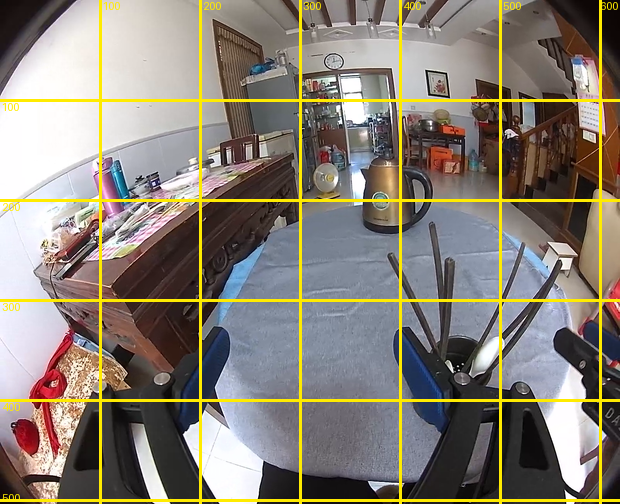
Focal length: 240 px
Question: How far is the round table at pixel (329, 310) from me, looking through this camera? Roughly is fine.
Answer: about 45cm

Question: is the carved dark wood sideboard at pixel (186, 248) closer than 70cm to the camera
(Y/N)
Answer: Y

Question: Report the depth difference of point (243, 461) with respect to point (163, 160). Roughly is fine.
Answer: about -74cm

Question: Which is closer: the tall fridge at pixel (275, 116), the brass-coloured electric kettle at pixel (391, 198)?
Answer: the brass-coloured electric kettle

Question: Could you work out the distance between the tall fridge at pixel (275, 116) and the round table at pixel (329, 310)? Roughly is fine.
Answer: about 297cm

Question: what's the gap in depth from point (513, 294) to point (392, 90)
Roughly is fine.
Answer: about 305cm

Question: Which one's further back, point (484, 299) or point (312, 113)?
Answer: point (312, 113)

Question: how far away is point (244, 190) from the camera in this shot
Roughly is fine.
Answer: about 63cm

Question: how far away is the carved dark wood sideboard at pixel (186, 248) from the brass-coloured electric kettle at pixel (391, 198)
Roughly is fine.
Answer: about 53cm

